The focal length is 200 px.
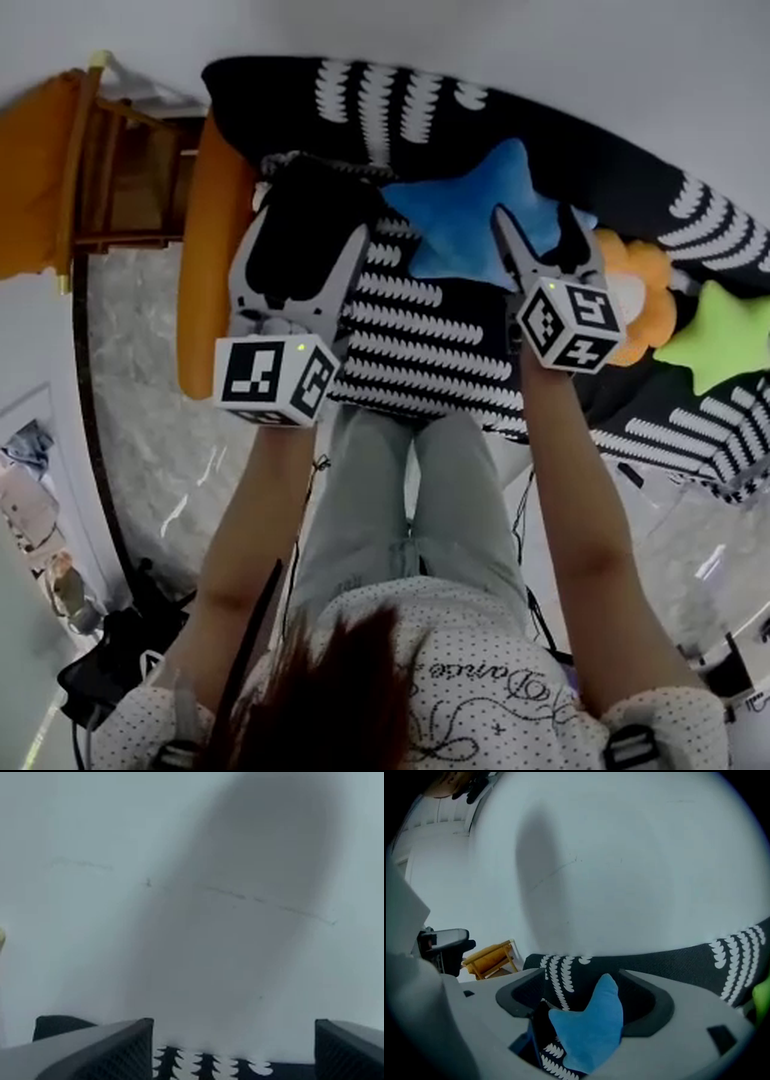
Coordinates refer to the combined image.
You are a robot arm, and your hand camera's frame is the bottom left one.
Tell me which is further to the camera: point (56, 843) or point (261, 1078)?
point (56, 843)

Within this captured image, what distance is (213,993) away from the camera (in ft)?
1.12

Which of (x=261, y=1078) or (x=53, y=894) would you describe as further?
(x=53, y=894)

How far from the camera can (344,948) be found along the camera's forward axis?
0.31 metres

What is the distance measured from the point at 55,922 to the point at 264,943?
37.8cm

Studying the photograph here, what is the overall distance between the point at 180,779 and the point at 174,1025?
43.1 cm

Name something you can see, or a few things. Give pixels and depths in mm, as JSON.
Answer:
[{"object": "white wall", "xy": [206, 783], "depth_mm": 310}]

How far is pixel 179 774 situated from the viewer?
1.025 feet

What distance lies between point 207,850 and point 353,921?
296mm

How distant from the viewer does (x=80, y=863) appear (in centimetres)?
34.5

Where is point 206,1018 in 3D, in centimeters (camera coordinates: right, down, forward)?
(2.1, 16.4, 34.5)

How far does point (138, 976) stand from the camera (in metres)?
0.35

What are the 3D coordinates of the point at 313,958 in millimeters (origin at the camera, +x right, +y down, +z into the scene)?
(212, 58, 317)

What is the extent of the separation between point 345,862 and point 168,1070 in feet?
1.58

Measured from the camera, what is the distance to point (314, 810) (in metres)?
0.29

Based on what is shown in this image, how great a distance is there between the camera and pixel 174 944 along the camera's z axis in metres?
0.34

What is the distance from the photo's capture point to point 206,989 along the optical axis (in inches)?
13.43
